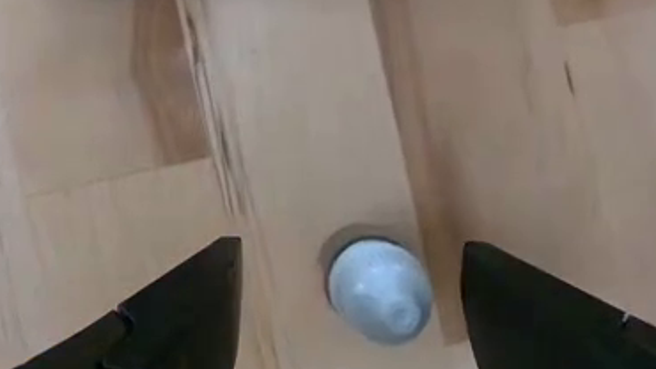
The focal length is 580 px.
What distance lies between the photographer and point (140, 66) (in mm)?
130

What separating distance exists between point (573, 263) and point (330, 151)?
6.3 centimetres

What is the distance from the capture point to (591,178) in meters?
0.138

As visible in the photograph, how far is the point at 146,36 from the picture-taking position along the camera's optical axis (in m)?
0.130

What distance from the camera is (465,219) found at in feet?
0.445

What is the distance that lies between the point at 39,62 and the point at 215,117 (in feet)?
0.137

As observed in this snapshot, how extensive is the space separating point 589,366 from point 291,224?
0.076m

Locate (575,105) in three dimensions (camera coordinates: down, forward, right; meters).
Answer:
(-0.019, 0.138, 0.059)

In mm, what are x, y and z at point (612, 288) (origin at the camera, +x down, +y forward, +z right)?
(25, 139, 68)

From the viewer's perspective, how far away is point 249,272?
0.432 ft

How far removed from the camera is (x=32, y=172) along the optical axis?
12.8 cm

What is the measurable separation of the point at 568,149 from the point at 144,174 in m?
0.099

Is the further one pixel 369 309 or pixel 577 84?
pixel 577 84

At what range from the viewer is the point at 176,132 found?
0.428ft

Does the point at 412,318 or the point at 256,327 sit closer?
the point at 412,318

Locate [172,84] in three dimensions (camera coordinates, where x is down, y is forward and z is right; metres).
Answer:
(-0.023, 0.130, -0.036)

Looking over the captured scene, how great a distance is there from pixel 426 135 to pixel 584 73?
0.041 m

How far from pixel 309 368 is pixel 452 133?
0.064m

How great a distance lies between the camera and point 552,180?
0.137 metres

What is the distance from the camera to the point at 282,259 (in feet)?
0.434

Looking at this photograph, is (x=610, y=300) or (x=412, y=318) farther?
(x=610, y=300)

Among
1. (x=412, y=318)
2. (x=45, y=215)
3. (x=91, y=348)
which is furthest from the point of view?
(x=45, y=215)

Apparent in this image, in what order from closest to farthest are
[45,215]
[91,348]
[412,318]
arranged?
[91,348] < [412,318] < [45,215]
